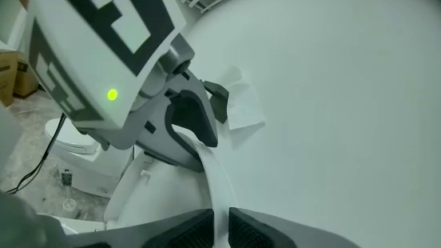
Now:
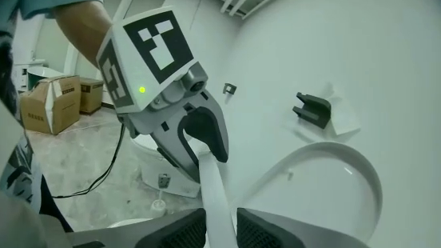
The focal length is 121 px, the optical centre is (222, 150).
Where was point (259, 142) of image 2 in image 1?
hidden
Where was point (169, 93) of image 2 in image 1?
moved
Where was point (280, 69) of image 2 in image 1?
[205, 59]
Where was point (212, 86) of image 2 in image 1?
hidden
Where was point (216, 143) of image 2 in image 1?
moved
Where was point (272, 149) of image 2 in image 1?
hidden
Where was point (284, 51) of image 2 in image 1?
[215, 41]
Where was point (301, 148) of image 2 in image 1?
hidden
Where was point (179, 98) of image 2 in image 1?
moved
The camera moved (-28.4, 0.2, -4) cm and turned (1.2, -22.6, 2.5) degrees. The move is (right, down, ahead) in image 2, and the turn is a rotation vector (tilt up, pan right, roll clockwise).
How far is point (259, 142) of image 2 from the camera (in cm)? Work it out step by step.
Same point in image 1: hidden, so can't triangulate
Depth by eye ~ 81.1 cm
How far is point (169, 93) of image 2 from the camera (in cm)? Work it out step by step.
Same point in image 1: it moved, so can't triangulate
Depth by eye ~ 10.3 cm
